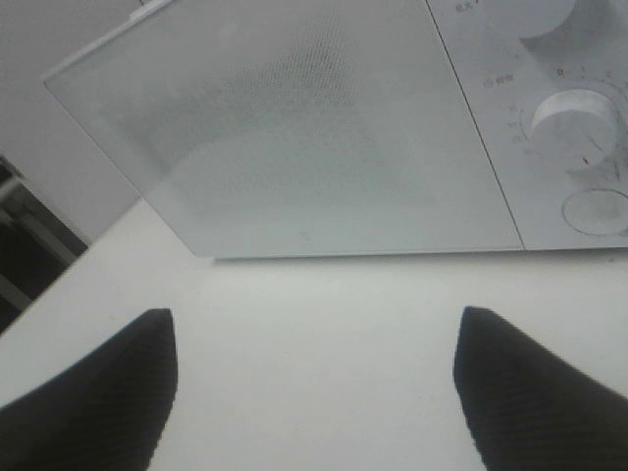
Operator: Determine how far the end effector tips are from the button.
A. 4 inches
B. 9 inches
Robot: B. 9 inches
